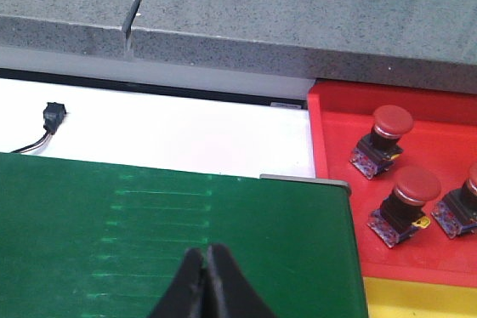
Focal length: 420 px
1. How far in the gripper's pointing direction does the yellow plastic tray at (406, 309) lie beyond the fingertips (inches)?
7.8 in
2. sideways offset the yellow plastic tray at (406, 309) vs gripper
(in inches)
6.7 in right
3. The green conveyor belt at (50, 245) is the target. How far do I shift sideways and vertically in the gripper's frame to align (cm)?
11.7 cm left, then 9.4 cm down
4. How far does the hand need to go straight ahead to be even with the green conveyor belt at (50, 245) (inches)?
6.8 in
